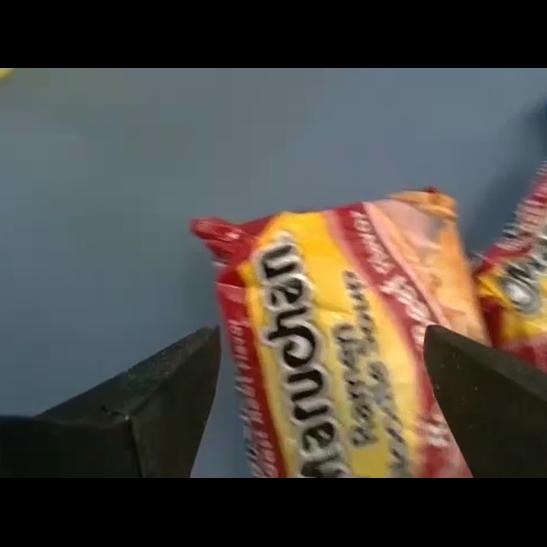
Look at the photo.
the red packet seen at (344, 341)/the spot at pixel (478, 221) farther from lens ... The spot at pixel (478, 221)
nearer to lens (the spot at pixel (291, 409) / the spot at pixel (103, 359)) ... The spot at pixel (291, 409)
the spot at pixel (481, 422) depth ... 77 mm
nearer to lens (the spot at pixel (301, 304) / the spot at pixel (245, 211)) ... The spot at pixel (301, 304)
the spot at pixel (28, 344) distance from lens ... 129 mm
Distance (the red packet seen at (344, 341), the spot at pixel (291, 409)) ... 26 mm
